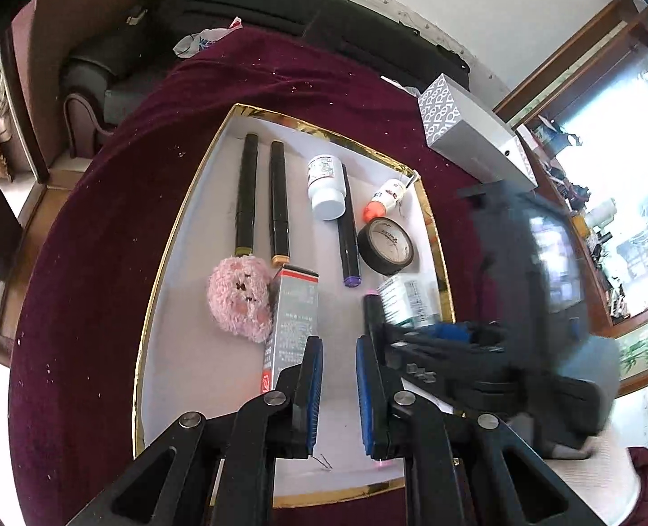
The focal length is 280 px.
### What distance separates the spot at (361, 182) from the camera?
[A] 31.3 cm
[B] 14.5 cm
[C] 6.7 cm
[A] 31.3 cm

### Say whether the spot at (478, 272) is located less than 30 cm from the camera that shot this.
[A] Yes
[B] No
[B] No

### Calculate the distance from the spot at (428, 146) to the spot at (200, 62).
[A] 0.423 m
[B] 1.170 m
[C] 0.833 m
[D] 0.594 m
[A] 0.423 m

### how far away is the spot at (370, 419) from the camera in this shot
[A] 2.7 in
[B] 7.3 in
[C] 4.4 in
[A] 2.7 in

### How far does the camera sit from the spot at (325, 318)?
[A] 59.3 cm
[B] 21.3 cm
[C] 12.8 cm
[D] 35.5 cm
[B] 21.3 cm

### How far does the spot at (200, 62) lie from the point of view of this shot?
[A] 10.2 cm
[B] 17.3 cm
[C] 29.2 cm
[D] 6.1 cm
[C] 29.2 cm

